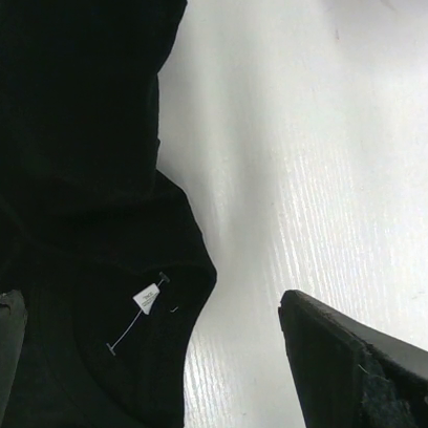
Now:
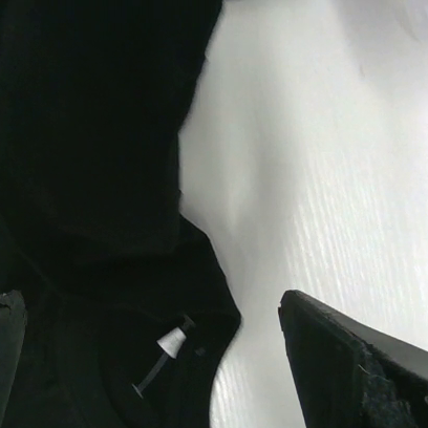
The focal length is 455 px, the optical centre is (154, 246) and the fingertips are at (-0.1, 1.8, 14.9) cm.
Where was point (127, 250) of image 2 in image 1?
[103, 199]
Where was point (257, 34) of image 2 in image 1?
out of view
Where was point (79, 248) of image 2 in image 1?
[55, 195]
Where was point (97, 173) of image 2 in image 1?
[74, 118]
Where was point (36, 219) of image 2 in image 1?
[13, 165]
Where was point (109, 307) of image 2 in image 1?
[84, 258]
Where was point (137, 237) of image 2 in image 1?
[114, 186]
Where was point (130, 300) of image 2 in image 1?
[106, 251]
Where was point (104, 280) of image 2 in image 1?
[80, 230]
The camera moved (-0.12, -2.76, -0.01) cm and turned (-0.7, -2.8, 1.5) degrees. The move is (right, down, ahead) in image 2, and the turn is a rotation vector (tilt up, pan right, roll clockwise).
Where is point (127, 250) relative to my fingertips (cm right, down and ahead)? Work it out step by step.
Match in image 1: (103, 199)
Lens distortion: small
Without the rotation = (103, 199) rotated by (0.7, 2.8, -1.5) degrees = (124, 195)
Disparity in y = 195 − 250 = -55 px
Pixels from centre = 195 − 246 = -51 px
Depth = (focal length × move down − pixels from centre × move ahead) ÷ disparity = (455 × (-2.76) − (-51) × (-0.01)) ÷ (-55) = (-1255.8 − 0.51) ÷ (-55) = -1256.31 ÷ (-55) = 22.8 cm
Right of the camera = (x − centre x) × depth ÷ focal length = (127 − 154) × 22.8 ÷ 455 = -1.4 cm
Down from the camera = (y − centre y) × depth ÷ focal length = (250 − 246) × 22.8 ÷ 455 = 0.2 cm
From the fingertips = (right, down, depth) − fingertips = (-1.4, 0.2, 22.8) − (-0.1, 1.8, 14.9) = (-1.3, -1.6, 7.9) cm
Between the fingers? no
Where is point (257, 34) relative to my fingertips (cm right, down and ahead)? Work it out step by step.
Match in image 1: out of view, so can't triangulate
Depth by eye ≈ 22.9 cm
Right of the camera = (x − centre x) × depth ÷ focal length = (257 − 154) × 22.9 ÷ 455 = 5.2 cm
Down from the camera = (y − centre y) × depth ÷ focal length = (34 − 246) × 22.9 ÷ 455 = -10.7 cm
From the fingertips = (right, down, depth) − fingertips = (5.2, -10.7, 22.9) − (-0.1, 1.8, 14.9) = (5.3, -12.5, 8.0) cm
Between the fingers? no
